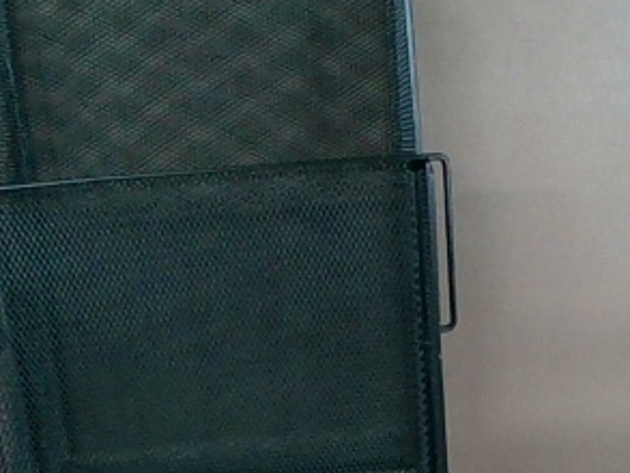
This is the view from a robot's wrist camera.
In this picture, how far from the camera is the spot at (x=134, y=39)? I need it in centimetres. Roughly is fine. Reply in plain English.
From the viewpoint of this photo, the spot at (x=134, y=39) is 54 cm away.
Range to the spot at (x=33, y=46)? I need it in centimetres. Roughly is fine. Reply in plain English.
The camera sees the spot at (x=33, y=46) at a depth of 54 cm.
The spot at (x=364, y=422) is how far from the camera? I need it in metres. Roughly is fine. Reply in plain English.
The spot at (x=364, y=422) sits 0.57 m from the camera.
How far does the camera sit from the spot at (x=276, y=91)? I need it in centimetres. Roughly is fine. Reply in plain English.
Relative to the camera, the spot at (x=276, y=91) sits at a depth of 55 cm.
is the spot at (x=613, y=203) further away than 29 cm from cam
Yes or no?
Yes.
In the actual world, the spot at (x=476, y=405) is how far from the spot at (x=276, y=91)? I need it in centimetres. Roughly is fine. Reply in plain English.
The segment joining the spot at (x=476, y=405) and the spot at (x=276, y=91) has a length of 25 cm.
